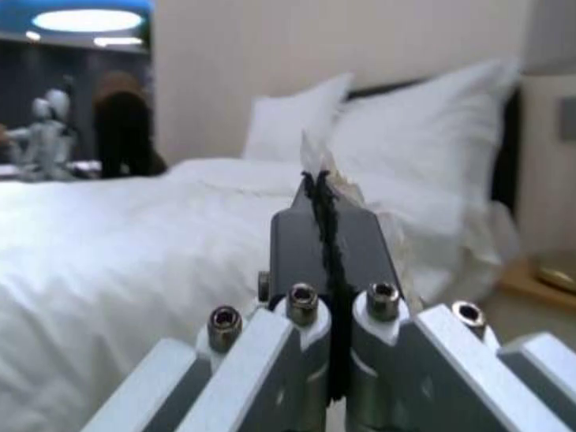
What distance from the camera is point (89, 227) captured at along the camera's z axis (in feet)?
2.473

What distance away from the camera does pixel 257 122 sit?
7.136ft

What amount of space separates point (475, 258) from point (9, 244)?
0.899 metres

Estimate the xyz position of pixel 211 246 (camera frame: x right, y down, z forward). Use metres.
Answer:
(-0.131, 0.039, 0.654)

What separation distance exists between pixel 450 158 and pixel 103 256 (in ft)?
3.132

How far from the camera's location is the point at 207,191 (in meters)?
1.182

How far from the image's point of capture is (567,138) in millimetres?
1133

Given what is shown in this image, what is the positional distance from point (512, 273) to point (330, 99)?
3.342ft

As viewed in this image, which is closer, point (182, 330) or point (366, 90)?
point (182, 330)

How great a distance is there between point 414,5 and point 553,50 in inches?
32.67

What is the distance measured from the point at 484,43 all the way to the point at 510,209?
437 mm

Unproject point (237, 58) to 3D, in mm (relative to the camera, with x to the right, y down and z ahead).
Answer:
(-358, -838, 2691)

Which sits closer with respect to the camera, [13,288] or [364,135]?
[13,288]

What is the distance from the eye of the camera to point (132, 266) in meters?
0.561

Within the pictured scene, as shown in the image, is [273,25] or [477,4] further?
[273,25]

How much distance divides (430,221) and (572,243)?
2.028 ft

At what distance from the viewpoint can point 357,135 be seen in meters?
1.444

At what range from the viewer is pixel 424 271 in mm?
803

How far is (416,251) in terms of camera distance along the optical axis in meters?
0.805

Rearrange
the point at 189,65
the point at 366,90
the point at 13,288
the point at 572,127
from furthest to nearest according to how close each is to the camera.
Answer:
1. the point at 189,65
2. the point at 366,90
3. the point at 572,127
4. the point at 13,288

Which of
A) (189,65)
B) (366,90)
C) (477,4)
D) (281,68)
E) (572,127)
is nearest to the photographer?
(572,127)

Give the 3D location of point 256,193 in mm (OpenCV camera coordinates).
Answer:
(-95, -50, 1129)

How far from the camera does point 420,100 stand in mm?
1298
